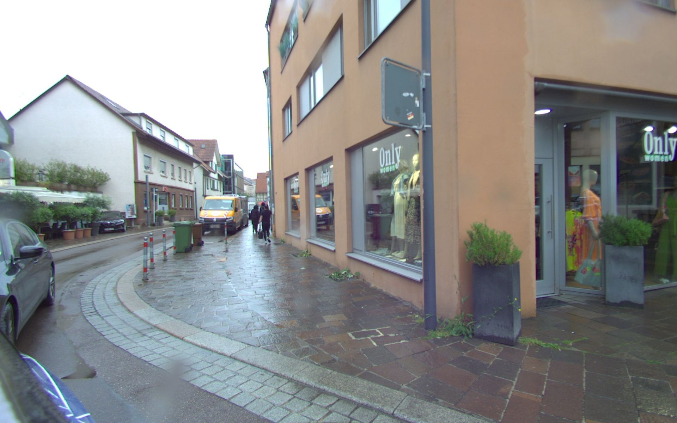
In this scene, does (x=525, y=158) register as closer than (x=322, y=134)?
Yes

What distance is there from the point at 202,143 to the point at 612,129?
53259mm

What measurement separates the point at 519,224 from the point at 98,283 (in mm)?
7945

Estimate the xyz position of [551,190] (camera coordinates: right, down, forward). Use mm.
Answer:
(3142, -273, 5063)

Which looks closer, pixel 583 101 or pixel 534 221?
pixel 534 221

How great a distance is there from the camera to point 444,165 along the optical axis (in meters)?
4.27

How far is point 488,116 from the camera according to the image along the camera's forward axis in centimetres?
406

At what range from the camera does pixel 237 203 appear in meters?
22.9

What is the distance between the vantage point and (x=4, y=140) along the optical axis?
24923 mm

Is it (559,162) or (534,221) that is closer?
(534,221)

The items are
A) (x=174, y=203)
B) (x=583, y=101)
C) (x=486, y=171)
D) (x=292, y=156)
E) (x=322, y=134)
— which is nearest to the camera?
(x=486, y=171)

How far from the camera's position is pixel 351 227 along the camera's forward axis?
25.1ft

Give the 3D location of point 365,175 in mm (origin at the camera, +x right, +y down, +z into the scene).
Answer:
(632, -677, 6987)

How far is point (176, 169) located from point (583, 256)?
121 ft

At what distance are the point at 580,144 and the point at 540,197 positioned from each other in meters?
1.57

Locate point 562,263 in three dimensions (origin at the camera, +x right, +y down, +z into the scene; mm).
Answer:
(3463, 774, 5318)

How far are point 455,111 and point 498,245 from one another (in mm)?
1546

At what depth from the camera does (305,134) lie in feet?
36.1

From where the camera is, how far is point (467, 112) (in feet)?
13.1

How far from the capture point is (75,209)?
18670 millimetres

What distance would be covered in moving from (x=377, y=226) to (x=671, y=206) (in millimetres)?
6008

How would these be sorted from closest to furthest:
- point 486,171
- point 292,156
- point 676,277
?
point 486,171
point 676,277
point 292,156

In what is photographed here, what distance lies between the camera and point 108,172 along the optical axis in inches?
1046
